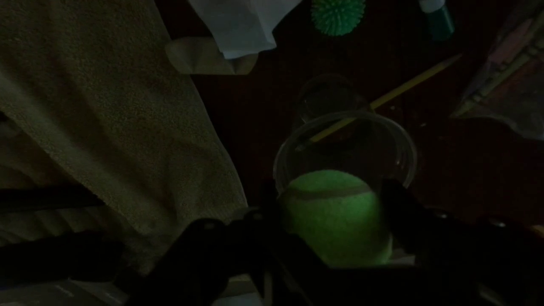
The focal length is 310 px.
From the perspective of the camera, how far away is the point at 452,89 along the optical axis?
0.283 metres

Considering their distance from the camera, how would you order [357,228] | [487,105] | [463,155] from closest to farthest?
[357,228] → [487,105] → [463,155]

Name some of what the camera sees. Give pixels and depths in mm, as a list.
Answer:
- spiky green ball (338,17): 221 mm
- yellow stick (399,89): 285 mm

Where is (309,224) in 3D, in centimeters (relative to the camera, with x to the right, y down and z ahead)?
(1.6, 3.1, 14.0)

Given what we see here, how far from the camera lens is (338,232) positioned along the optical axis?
0.449 ft

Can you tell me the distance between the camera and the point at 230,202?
369 millimetres

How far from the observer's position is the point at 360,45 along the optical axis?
260mm

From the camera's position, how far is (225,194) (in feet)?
1.188

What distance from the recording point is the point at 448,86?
0.923 feet

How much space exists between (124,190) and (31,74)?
0.140m

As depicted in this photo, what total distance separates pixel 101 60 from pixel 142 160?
0.108 m

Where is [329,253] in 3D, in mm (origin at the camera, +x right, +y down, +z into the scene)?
(24, 42, 136)

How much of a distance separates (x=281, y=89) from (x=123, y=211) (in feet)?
0.750

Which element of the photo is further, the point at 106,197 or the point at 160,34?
the point at 106,197

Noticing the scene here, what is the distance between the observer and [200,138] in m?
0.308

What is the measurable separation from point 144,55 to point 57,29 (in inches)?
2.58

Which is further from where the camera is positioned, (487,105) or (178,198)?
(178,198)

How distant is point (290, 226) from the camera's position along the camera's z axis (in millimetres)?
143
